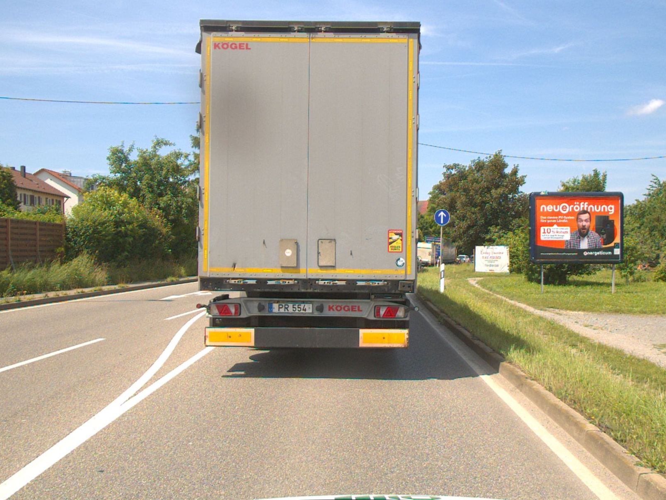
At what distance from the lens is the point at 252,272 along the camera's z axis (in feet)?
25.4

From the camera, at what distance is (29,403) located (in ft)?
21.8

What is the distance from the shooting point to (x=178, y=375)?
8065 mm

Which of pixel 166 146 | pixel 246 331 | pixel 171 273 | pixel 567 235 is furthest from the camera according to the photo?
pixel 166 146

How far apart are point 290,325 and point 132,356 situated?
249 cm

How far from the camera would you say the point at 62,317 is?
14.4 m

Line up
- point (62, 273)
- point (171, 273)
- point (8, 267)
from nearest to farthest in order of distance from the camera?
point (8, 267)
point (62, 273)
point (171, 273)

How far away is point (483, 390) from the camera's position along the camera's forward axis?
23.9ft

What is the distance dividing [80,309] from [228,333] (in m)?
9.31

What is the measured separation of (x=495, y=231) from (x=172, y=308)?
121 ft

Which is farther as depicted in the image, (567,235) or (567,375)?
(567,235)

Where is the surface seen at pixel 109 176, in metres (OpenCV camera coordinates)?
(-10.68, -3.35, 32.47)

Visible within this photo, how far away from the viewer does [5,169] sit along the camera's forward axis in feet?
199

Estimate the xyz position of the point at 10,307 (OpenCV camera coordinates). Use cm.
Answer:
(-737, 126, 1558)

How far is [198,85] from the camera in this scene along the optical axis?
25.2ft

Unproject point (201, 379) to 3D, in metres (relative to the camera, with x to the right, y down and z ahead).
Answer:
(-1.52, 1.43, 7.84)

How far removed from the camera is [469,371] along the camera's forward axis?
27.8 ft

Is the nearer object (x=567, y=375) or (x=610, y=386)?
(x=610, y=386)

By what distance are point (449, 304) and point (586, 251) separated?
1355cm

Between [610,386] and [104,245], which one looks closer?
[610,386]

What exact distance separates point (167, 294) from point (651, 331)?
14.0 meters

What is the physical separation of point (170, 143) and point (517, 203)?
1084 inches

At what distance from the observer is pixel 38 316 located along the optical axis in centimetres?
1420
